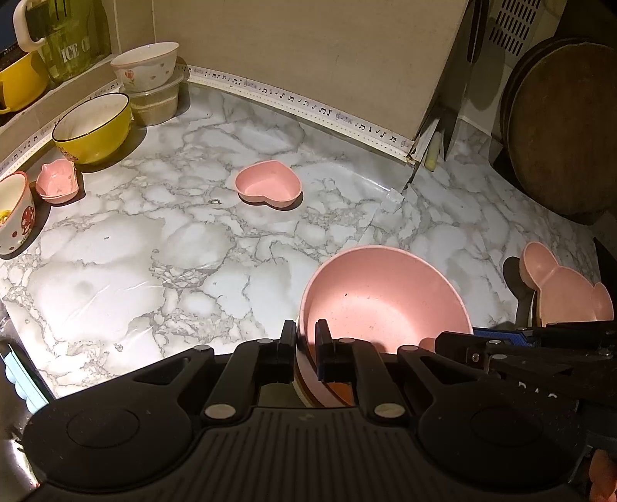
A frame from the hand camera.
Does the pink heart-shaped dish at pixel (268, 182) span more than 0.03 m in width? (Y/N)

Y

In comparison with the yellow bowl at pixel (95, 131), is the pink heart-shaped dish at pixel (268, 182) positioned left or right in the photo?

right

From the camera's view, compared with the cream bowl at pixel (146, 66), is the pink heart-shaped dish at pixel (268, 182) right or left?

right

Which horizontal direction in the frame leads the pink heart-shaped dish at pixel (268, 182) to the plastic tub at pixel (153, 107)?

left

Which way does the pink heart-shaped dish at pixel (268, 182) have to go in the picture to reach the cream bowl at pixel (146, 66)? Up or down?

up

